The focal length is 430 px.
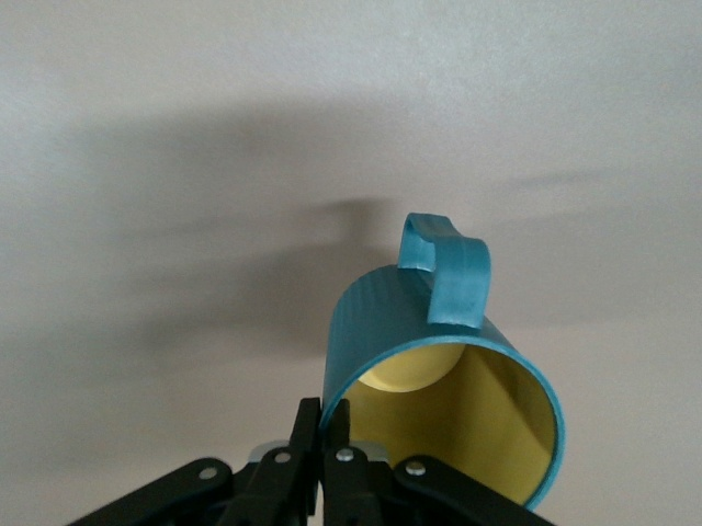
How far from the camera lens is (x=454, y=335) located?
127 millimetres

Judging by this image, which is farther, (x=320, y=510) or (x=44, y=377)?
(x=44, y=377)

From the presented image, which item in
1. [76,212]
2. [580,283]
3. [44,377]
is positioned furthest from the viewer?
[44,377]

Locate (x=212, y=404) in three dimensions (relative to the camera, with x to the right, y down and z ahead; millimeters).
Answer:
(-104, 103, 311)

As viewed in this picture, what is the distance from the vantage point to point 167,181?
25.3cm

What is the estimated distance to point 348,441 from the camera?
12.9 cm

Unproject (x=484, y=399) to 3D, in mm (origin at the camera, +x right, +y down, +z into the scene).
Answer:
(57, 59, 186)

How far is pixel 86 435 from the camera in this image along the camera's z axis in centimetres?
32.0

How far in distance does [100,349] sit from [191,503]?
238 mm

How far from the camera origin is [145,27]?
22.3 centimetres

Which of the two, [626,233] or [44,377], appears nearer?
[626,233]

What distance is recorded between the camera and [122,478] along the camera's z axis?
33.5cm

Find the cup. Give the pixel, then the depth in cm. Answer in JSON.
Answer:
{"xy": [439, 382], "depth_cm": 21.6}

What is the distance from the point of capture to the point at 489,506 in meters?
0.094

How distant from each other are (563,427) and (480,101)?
178mm

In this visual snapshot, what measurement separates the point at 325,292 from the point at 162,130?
0.137 m

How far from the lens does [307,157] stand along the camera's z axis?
0.249 meters

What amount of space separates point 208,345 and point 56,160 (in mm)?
147
